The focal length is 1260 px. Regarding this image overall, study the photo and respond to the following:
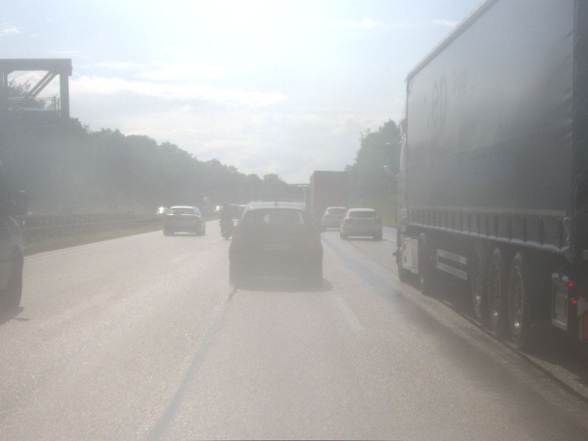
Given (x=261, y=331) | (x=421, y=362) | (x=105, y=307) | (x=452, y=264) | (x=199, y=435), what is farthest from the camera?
(x=452, y=264)

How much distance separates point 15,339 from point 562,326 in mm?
6725

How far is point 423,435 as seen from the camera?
8509 mm

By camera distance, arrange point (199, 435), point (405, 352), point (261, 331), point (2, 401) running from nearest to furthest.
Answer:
point (199, 435), point (2, 401), point (405, 352), point (261, 331)

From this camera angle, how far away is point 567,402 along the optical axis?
33.1 feet

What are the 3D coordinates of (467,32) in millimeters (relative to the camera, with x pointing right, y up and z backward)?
(2394, 2570, -17358)

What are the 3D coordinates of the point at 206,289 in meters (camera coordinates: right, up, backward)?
(-1.59, -1.25, -22.90)

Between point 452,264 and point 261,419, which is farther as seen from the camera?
point 452,264

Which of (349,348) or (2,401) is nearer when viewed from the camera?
(2,401)

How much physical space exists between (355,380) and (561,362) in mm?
2013

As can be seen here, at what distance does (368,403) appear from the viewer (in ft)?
33.0

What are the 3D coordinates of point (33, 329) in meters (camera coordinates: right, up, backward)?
(-3.18, -1.33, -15.39)

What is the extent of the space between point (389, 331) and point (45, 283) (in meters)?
10.6

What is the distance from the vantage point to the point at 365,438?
27.5 feet

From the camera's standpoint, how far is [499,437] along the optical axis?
8.54 meters

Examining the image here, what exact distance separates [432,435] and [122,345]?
5.61 meters

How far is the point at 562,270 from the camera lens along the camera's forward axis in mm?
10341

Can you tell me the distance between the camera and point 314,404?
9904 millimetres

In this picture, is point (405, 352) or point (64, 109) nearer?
point (405, 352)

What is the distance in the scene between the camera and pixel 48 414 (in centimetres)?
939

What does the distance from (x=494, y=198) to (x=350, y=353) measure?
9.74ft

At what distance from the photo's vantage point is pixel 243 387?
35.1ft

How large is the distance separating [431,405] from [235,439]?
211 cm
